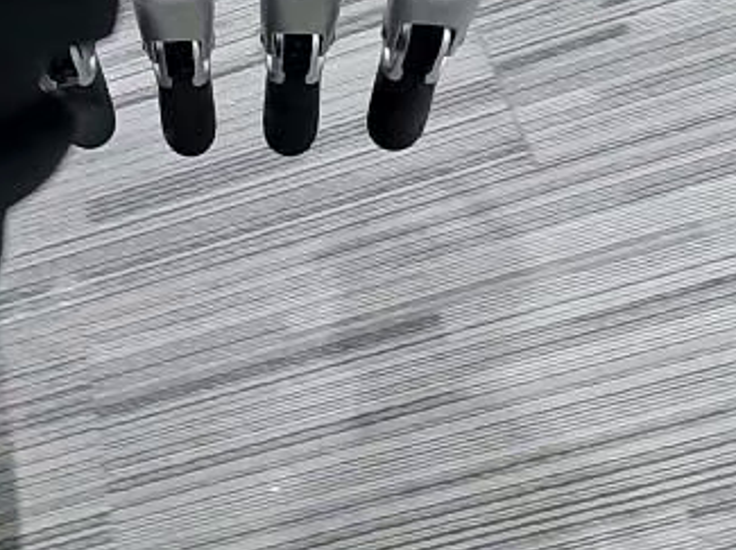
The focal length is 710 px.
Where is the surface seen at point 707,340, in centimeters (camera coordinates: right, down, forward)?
(27.7, 5.6, 66.1)

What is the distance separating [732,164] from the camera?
0.71 meters

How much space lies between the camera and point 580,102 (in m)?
0.73

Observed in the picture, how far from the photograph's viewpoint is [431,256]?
68.1cm

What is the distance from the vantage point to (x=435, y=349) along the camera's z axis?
65.4 centimetres

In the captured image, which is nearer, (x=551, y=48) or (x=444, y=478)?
(x=444, y=478)

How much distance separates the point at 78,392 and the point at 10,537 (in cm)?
14.1

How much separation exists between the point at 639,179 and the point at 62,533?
61.2 centimetres

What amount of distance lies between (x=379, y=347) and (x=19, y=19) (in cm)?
60.8

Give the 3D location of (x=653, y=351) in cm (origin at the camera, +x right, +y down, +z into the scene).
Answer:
(23.4, 6.6, 65.7)

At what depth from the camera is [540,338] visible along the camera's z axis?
65.9 cm

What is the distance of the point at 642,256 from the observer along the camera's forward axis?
2.245 feet

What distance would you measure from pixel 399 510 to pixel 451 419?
0.09 meters

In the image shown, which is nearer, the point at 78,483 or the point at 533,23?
the point at 78,483

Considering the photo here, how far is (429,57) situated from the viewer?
179 millimetres

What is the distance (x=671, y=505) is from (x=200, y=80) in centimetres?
56.9

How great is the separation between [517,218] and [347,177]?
16.1cm

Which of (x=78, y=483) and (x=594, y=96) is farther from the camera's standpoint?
(x=594, y=96)

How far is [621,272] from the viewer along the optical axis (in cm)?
67.9

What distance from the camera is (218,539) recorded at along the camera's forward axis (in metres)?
0.60

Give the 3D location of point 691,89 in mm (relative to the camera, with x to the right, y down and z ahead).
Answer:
(293, -172, 737)
